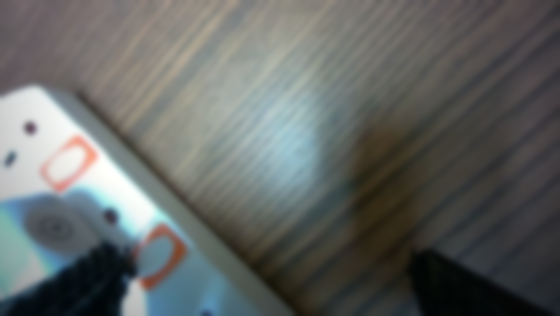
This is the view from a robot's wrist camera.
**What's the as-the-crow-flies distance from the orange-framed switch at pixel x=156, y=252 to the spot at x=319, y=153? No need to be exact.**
~8 centimeters

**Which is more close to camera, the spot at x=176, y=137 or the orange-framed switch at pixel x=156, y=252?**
The orange-framed switch at pixel x=156, y=252

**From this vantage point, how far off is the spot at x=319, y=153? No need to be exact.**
~12 centimeters

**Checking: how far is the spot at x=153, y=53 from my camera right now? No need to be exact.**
~14 centimeters

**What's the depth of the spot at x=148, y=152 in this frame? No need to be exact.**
~14 centimeters

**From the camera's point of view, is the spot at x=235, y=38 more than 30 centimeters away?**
No

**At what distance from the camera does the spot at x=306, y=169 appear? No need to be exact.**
~12 centimeters

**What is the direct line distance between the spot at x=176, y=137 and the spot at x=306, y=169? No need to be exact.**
~6 centimeters

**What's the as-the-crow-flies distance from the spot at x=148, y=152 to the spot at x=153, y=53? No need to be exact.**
~5 centimeters

